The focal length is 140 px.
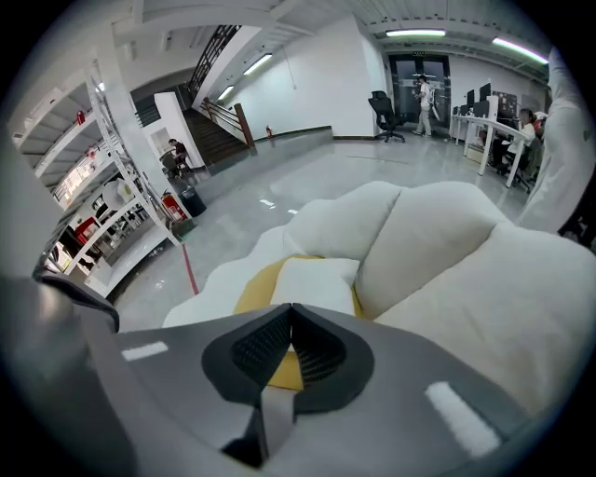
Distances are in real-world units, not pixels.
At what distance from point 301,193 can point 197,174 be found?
3.224 metres

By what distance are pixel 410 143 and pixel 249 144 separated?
3.838 metres

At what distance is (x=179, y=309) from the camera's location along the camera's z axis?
1.113 feet

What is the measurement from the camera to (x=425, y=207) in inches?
8.26

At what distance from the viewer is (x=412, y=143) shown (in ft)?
6.663

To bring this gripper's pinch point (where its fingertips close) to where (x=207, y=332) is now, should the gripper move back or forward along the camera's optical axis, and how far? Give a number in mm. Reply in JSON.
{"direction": "back", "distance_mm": 52}

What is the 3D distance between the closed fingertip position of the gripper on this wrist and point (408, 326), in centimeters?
19.1

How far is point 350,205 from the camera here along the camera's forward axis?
1.277 ft

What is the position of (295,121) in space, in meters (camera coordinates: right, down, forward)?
(-0.012, -3.143, 3.275)

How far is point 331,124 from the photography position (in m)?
2.781

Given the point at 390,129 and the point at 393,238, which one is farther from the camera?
the point at 390,129

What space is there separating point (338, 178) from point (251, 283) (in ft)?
4.420

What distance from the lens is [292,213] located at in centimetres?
108.0

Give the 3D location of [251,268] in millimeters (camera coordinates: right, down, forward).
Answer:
(-161, 123, 491)

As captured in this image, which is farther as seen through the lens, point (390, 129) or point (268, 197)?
point (390, 129)

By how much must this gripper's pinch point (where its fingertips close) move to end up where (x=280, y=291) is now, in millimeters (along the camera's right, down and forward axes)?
(-29, 79, 210)

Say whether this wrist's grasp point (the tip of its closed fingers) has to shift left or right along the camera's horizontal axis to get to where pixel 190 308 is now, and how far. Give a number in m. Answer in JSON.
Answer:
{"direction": "left", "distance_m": 0.328}

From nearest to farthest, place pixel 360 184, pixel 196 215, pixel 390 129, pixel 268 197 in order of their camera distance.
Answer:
pixel 360 184, pixel 268 197, pixel 196 215, pixel 390 129

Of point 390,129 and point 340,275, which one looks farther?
point 390,129

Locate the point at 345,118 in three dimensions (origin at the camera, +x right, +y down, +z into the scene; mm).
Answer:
(1100, -2566, 2484)

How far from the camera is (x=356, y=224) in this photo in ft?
1.183

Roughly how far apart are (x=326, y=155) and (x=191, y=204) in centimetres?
212.3

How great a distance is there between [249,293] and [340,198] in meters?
0.418

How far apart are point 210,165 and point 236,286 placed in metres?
3.694

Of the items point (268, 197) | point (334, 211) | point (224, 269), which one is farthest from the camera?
point (268, 197)

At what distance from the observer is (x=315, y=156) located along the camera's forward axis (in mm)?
2160

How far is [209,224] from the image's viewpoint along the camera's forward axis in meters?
1.300
